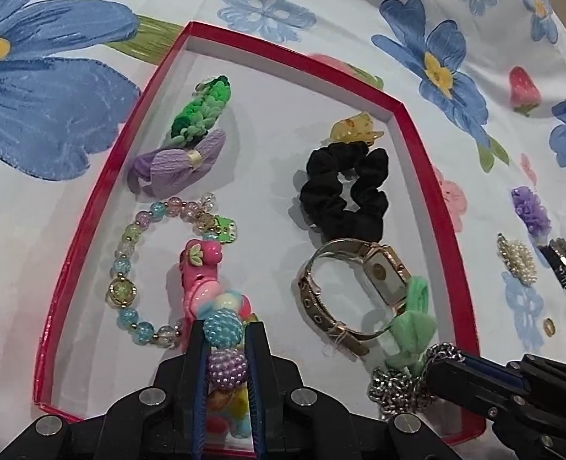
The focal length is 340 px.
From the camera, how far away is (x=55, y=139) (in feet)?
0.464

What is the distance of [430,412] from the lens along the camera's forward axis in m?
0.161

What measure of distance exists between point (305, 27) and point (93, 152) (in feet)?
0.981

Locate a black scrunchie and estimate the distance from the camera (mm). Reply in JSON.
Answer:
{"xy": [344, 192], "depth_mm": 211}

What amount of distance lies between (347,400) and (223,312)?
82mm

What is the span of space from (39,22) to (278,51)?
0.201 m

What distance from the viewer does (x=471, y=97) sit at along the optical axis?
518mm

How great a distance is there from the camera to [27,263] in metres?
0.109

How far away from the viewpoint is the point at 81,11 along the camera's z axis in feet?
0.653

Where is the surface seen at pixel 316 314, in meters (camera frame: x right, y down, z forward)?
(0.017, 0.041, 0.164)

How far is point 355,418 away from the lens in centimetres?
7.5

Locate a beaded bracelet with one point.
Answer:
[132, 269]

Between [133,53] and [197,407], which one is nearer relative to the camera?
[197,407]

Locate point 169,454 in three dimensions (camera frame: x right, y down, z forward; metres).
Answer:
(-0.023, 0.049, 0.060)

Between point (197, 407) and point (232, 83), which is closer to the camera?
point (197, 407)

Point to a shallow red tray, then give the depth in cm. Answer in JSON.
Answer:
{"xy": [435, 192], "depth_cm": 24.2}

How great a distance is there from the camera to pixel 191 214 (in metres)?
0.166

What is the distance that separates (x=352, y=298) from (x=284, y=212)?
6.3 centimetres

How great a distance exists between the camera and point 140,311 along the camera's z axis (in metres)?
0.129

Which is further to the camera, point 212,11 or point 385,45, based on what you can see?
point 385,45
